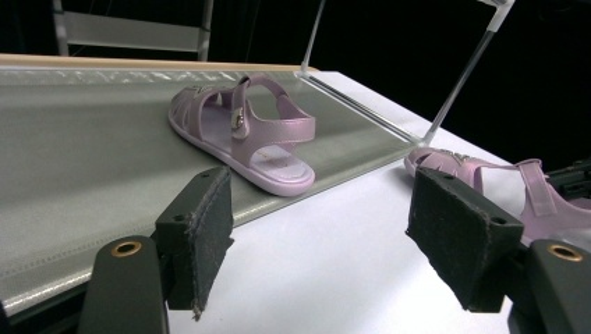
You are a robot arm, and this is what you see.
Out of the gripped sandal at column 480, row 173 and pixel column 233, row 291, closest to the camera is pixel column 233, row 291.
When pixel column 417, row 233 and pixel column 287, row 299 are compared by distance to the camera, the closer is pixel column 417, row 233.
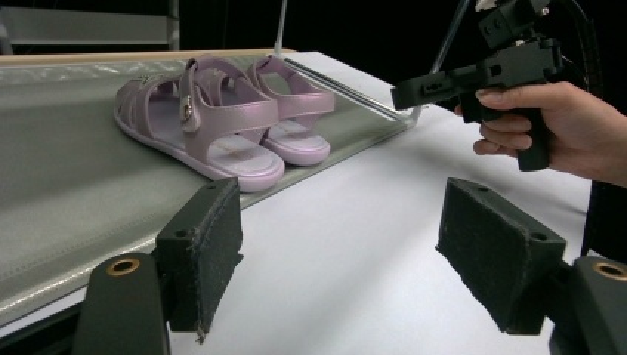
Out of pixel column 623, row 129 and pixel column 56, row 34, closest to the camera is pixel column 623, row 129.
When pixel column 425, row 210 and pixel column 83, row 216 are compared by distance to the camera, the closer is pixel column 83, row 216.
